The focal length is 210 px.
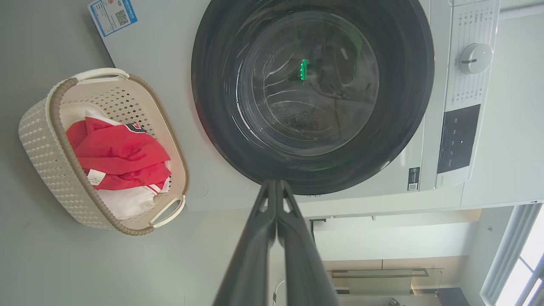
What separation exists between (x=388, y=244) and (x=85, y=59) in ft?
11.921

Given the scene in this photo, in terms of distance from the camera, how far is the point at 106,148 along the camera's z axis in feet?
1.206

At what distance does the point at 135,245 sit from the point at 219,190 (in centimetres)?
22.7

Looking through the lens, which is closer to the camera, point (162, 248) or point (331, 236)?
point (162, 248)

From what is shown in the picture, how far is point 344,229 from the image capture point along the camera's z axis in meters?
2.995

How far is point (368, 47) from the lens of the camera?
14.91 inches

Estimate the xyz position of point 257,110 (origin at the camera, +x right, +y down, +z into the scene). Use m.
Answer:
(-0.034, -0.092, 0.480)

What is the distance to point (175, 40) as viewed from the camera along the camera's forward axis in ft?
1.373

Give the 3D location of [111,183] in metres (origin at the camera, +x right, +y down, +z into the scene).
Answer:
(-0.289, 0.059, 0.366)

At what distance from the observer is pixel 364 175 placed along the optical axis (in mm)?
434

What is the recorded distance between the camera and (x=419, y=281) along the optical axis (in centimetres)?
305.0

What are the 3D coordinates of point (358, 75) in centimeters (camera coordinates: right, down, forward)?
(17.0, -14.8, 40.8)

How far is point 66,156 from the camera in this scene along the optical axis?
0.868ft

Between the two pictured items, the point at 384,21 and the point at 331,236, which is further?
the point at 331,236

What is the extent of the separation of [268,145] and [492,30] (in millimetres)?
436

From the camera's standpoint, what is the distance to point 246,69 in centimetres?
43.8

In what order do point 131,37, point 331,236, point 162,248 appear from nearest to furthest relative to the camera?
point 131,37 < point 162,248 < point 331,236

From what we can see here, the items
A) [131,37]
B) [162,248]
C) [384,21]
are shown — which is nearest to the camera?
[384,21]

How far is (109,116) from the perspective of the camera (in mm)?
429

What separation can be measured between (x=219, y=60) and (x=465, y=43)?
1.378 feet

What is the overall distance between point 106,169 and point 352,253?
354.9cm

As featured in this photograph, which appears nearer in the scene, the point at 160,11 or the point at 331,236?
the point at 160,11

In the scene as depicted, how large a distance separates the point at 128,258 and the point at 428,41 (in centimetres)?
71.8
